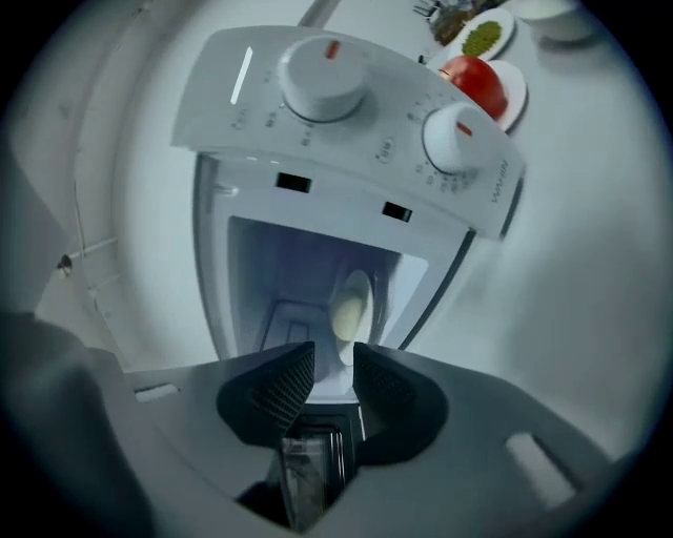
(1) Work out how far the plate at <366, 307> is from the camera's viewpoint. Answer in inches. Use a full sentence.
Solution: The estimated depth of the plate at <366, 307> from the camera is 8.2 in.
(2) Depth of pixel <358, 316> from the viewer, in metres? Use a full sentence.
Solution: Pixel <358, 316> is at a depth of 0.221 m.
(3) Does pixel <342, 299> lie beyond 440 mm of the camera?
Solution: no
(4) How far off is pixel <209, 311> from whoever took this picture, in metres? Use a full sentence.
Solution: From the viewpoint of this photo, pixel <209, 311> is 0.137 m away.
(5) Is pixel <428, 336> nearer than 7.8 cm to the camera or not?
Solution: no
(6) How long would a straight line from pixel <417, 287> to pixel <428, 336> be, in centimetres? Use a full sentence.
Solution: The real-world distance between pixel <417, 287> and pixel <428, 336> is approximately 7.5 cm.
